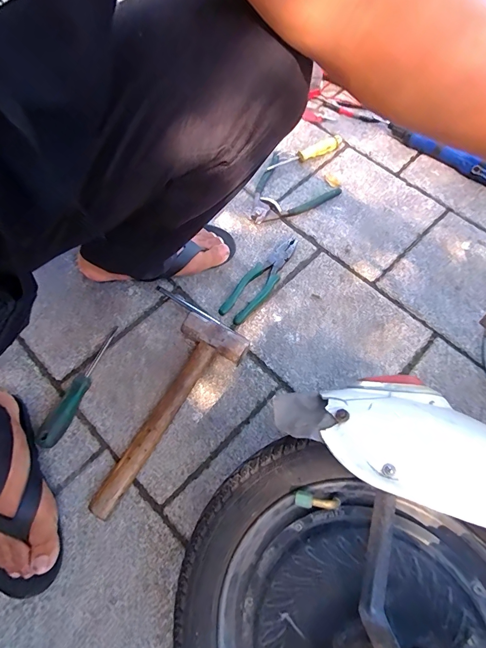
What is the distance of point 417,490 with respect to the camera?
0.319 metres

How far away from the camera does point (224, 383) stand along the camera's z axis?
59.4cm

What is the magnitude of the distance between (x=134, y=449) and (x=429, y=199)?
70.3 centimetres

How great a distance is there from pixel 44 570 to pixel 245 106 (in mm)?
568

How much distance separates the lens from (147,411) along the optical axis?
0.576 metres

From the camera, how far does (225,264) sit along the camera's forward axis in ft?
2.243

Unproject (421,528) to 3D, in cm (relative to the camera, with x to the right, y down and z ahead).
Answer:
(15.9, 18.2, 33.5)

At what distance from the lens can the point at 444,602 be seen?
0.301 meters

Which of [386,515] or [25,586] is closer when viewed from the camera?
[386,515]

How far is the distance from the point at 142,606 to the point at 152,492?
13.0 centimetres

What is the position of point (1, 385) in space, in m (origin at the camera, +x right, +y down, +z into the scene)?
(-0.378, 0.097, 0.588)

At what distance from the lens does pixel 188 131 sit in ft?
1.062

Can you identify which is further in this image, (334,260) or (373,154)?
(373,154)

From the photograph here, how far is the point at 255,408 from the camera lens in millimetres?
578

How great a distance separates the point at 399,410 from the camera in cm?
35.4

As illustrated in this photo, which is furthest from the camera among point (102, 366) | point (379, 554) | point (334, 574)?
point (102, 366)

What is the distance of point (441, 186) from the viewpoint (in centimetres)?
75.9

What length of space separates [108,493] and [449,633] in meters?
0.403

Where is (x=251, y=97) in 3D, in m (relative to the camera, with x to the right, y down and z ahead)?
(0.007, -0.184, 0.305)

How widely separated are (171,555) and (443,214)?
0.749 m

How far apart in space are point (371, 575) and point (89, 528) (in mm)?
385

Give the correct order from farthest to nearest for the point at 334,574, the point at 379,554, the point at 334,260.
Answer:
the point at 334,260, the point at 334,574, the point at 379,554

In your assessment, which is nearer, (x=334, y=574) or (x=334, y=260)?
(x=334, y=574)
